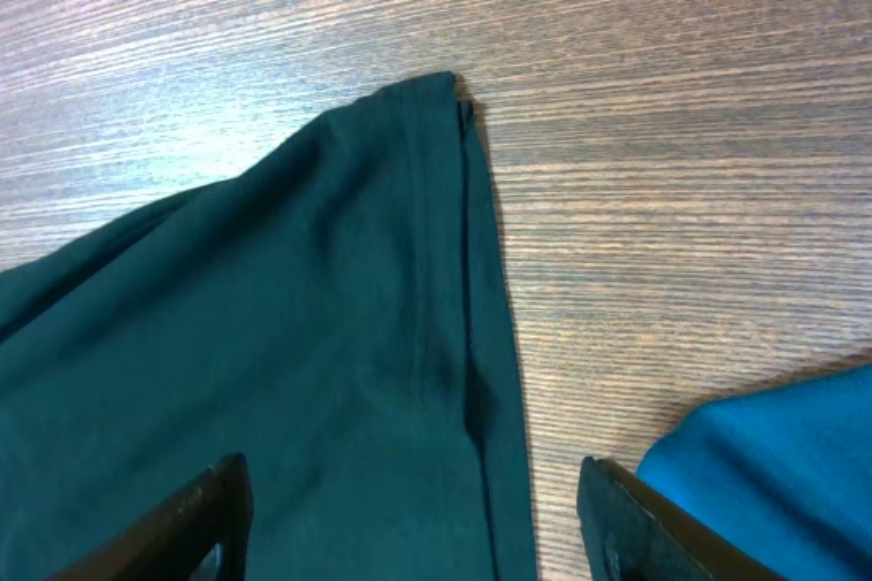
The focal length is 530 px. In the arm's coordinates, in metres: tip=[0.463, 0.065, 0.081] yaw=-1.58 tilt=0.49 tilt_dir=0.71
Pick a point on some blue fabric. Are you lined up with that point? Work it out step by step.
Blue fabric: pixel (803, 465)
Spot straight below the gripper: (514, 375)
Gap right in the image ≈ 0.082 m
Gap up in the image ≈ -0.017 m
Image right, in the arm's axes = (cos(yaw), sin(yaw)) = (cos(-1.58), sin(-1.58)) = (-0.009, -1.000)
Image up, in the arm's axes = (-sin(yaw), cos(yaw)) = (1.000, -0.009)
Move = gap right × image right + gap up × image up = 0.082 × (-0.009, -1.000) + (-0.017) × (1.000, -0.009) = (-0.018, -0.082) m
New position = tip + move = (0.463, 0.065) + (-0.018, -0.082) = (0.445, -0.017) m
Distance to move = √((-0.018)² + (-0.082)²) = 0.084 m
Lined up (within 0.02 m)? 0.084 ≥ 0.02, so no
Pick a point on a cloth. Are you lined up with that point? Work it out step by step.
Cloth: pixel (267, 323)
Spot straight below the gripper: (514, 375)
Gap right in the image ≈ -0.103 m
Gap up in the image ≈ 0.013 m
Image right, in the arm's axes = (cos(yaw), sin(yaw)) = (cos(-1.58), sin(-1.58)) = (-0.009, -1.000)
Image up, in the arm's axes = (-sin(yaw), cos(yaw)) = (1.000, -0.009)
Move = gap right × image right + gap up × image up = -0.103 × (-0.009, -1.000) + 0.013 × (1.000, -0.009) = (0.014, 0.103) m
New position = tip + move = (0.463, 0.065) + (0.014, 0.103) = (0.477, 0.168) m
Distance to move = √(0.014² + 0.103²) = 0.104 m
Lined up (within 0.02 m)? 0.104 ≥ 0.02, so no
